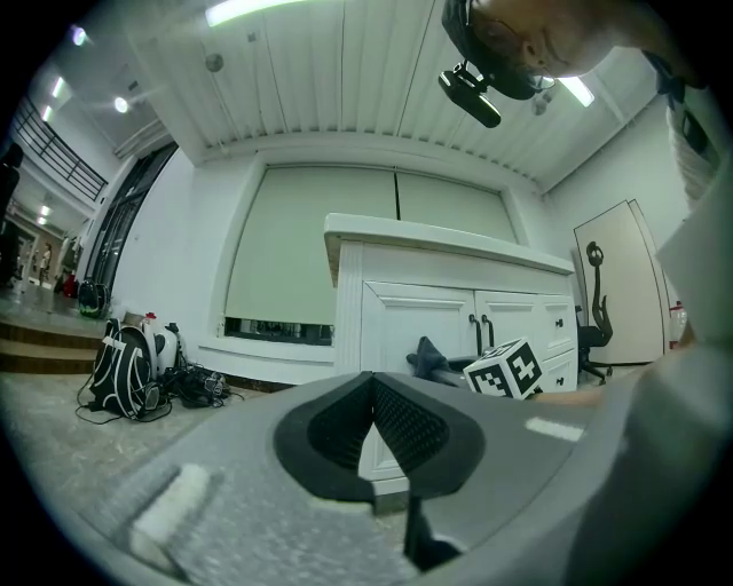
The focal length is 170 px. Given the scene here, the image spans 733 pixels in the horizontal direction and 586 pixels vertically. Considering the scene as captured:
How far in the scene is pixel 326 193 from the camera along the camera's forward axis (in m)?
1.76

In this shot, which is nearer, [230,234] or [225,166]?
[230,234]

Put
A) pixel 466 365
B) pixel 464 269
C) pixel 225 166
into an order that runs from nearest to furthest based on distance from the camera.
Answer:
1. pixel 466 365
2. pixel 464 269
3. pixel 225 166

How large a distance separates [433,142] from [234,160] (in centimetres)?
262.0

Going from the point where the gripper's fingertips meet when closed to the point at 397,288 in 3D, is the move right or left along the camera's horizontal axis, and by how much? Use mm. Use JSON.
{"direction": "right", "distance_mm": 56}

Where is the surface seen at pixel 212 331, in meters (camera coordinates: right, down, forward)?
(-1.370, 0.381, 1.203)

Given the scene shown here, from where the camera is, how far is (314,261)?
1550 millimetres

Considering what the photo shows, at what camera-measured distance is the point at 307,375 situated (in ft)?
3.90

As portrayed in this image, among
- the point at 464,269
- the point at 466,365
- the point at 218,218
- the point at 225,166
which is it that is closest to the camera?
the point at 466,365

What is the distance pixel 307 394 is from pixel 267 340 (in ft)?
5.50

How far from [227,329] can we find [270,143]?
2.24 m

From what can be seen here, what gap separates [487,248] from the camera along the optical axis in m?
0.39

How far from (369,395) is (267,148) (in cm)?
266.8

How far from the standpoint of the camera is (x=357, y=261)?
35.6 centimetres

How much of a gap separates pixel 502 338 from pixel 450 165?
2.39 m

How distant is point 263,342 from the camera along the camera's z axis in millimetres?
1283

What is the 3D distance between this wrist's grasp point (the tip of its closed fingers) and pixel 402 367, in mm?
246

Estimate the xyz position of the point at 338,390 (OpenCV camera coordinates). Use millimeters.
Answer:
(-15, 55, 83)

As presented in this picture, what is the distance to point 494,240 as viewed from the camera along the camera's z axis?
40.0cm

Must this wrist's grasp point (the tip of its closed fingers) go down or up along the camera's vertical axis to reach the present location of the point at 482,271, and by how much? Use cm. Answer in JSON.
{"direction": "up", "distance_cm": 9.7}

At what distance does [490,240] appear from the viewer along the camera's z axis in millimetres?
398

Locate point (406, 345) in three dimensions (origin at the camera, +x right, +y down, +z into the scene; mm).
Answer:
(78, 115, 336)

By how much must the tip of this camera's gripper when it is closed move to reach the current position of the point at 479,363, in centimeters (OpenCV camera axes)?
(14.0, 4.6, 8.6)

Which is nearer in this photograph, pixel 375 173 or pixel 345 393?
pixel 345 393

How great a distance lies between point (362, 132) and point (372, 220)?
225.6 cm

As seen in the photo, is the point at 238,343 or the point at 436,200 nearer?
the point at 238,343

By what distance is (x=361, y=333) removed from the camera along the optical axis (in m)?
0.32
